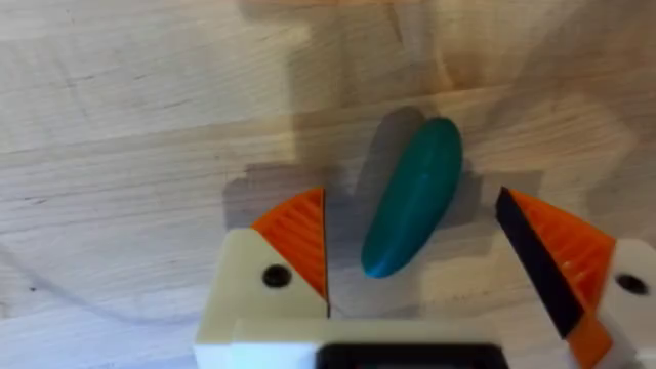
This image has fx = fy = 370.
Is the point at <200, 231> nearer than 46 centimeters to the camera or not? yes
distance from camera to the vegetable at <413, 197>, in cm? 17.4 centimeters
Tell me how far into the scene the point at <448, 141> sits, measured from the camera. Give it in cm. 16.8 centimeters
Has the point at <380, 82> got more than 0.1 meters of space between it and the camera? yes
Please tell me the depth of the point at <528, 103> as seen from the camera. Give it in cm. 19.8 centimeters
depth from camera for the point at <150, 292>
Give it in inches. 8.4 inches
